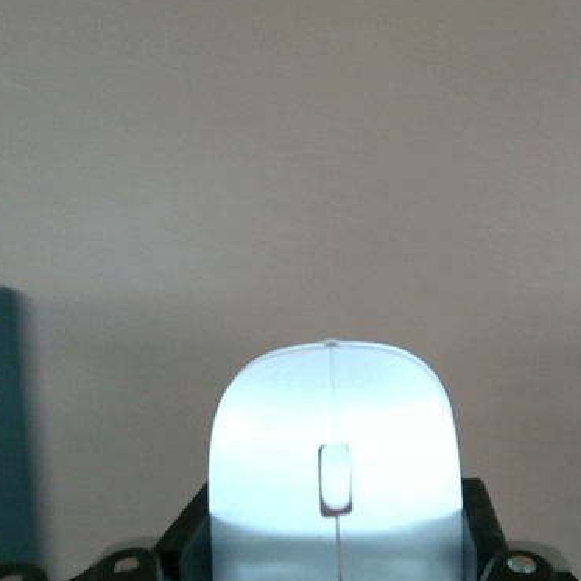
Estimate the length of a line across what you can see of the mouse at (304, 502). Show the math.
Actual size ≈ 5.5 cm
Opposite edges: (209, 504), (461, 501)
Apparent size = √((461 − 209)² + (504 − 501)²) = 252 px
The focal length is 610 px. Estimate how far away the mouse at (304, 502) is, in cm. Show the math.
Distance = focal length × actual size / apparent size = 610 × 5.5 / 252 = 13.3 cm
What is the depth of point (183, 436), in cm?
30.4
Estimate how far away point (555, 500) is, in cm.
29.3
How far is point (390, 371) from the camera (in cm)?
13.5
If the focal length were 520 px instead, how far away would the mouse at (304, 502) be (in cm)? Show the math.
Distance = focal length × actual size / apparent size = 520 × 5.5 / 252 = 11.3 cm
